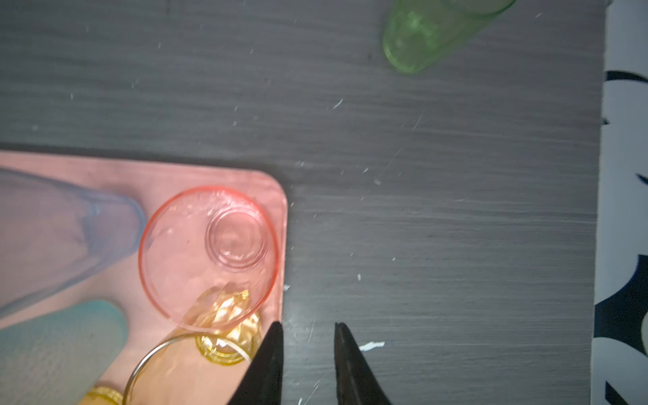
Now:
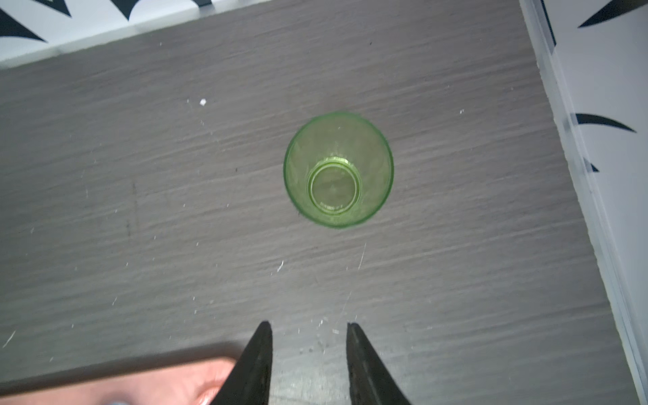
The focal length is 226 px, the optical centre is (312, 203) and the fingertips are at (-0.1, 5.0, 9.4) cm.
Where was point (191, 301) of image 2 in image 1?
[232, 111]
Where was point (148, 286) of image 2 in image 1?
[182, 79]
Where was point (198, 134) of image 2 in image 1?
out of view
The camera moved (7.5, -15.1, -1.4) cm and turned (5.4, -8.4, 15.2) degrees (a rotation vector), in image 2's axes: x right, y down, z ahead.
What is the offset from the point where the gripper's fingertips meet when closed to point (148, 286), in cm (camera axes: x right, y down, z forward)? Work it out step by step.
Same point in image 1: (182, 79)
Lens distortion: small, but non-square pixels can throw off triangulation
Depth: about 26.6 cm
Right of the camera: about -19.2 cm
Down from the camera: about 9.1 cm
From the fingertips = (right, down, depth) - fingertips = (-19.2, 9.1, 26.6) - (-0.1, 5.0, 9.4) = (-19.1, 4.1, 17.2) cm
Between the fingers? no
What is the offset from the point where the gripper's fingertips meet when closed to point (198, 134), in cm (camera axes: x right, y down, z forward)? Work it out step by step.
Same point in image 1: out of view, so can't triangulate
Depth: about 28.0 cm
Right of the camera: about -14.0 cm
Down from the camera: about -8.1 cm
From the fingertips = (right, down, depth) - fingertips = (-14.0, -8.1, 28.0) - (-0.1, 5.0, 9.4) = (-13.9, -13.1, 18.6) cm
Between the fingers? no
